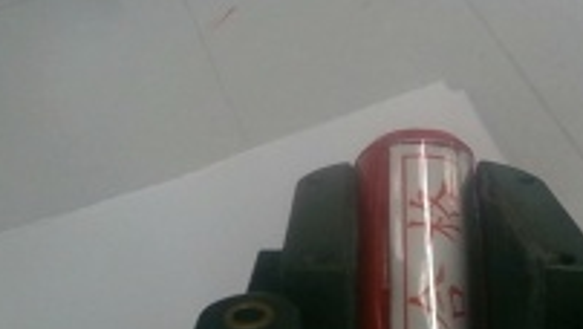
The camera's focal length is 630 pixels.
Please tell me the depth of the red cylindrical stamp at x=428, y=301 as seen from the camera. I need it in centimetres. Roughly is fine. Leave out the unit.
9

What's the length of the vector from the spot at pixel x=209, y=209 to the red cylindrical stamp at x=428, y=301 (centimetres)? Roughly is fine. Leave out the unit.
10

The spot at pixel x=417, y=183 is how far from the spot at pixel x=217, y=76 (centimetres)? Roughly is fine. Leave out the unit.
13

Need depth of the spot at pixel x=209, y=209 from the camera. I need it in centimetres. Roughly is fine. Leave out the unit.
18

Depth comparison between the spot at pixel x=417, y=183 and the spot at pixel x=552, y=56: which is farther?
spot at pixel x=552, y=56

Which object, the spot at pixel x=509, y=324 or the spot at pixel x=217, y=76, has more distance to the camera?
spot at pixel x=217, y=76

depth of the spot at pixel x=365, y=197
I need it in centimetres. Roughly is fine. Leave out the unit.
11

